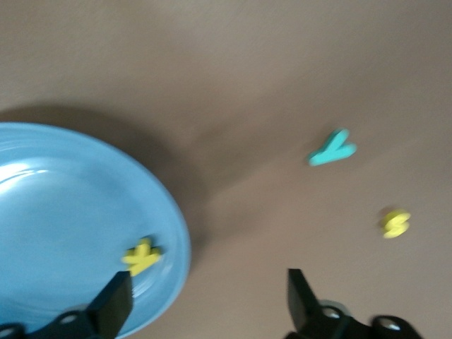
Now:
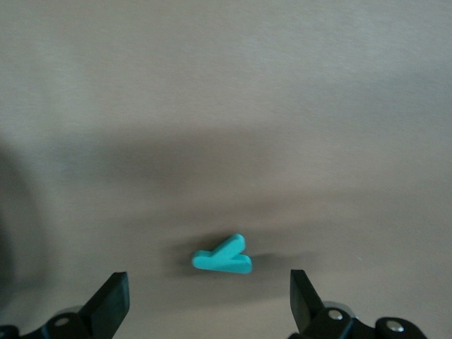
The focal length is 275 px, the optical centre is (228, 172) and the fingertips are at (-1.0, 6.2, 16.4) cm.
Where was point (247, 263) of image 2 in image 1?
[350, 147]
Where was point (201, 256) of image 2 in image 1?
[317, 154]
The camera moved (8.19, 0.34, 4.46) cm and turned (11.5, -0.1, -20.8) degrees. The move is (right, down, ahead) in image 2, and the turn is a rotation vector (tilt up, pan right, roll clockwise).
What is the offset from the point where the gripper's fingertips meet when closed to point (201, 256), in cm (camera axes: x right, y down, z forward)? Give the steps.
Match in image 1: (317, 154)
Lens distortion: small
Without the rotation = (317, 154) rotated by (-11.5, 0.1, 20.8) degrees = (310, 242)
Parallax in x = 310 - 201 = 109 px
Pixels from centre = 310 - 228 = 82 px
Depth = (focal length * move right - pixels from centre * move ahead) / parallax = (275 * 8.19 - 82 * 4.46) / 109 = (2252.25 - 365.72) / 109 = 1886.53 / 109 = 17.3 cm
Right of the camera = (x - centre x) * depth / focal length = (201 - 228) * 17.3 / 275 = -1.7 cm
Down from the camera = (y - centre y) * depth / focal length = (256 - 172) * 17.3 / 275 = 5.3 cm
Offset = (right, down, depth) - fingertips = (-1.7, 5.3, 17.3) - (-1.0, 6.2, 16.4) = (-0.7, -0.9, 0.9) cm
Between the fingers? maybe
